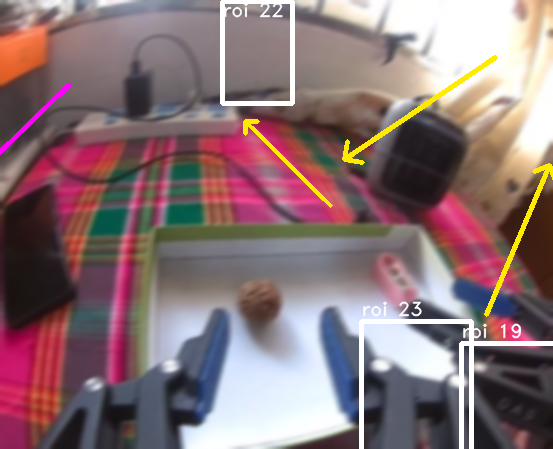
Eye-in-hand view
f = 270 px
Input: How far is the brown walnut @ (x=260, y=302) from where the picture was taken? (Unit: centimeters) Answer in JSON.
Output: {"estimate_cm": 16}
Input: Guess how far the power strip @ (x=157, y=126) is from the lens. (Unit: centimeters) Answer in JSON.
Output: {"estimate_cm": 33}
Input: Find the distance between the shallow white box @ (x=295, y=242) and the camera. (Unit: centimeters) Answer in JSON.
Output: {"estimate_cm": 21}
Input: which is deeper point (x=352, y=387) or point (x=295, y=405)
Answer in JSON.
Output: {"estimate": "point (x=295, y=405)"}
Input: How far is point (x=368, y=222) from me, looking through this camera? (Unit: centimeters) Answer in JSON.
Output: {"estimate_cm": 28}
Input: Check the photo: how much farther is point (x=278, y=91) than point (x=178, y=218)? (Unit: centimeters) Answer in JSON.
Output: {"estimate_cm": 22}
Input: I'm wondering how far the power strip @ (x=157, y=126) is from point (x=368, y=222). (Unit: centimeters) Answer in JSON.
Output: {"estimate_cm": 31}
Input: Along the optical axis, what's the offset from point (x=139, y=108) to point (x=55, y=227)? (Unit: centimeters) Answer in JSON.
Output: {"estimate_cm": -15}
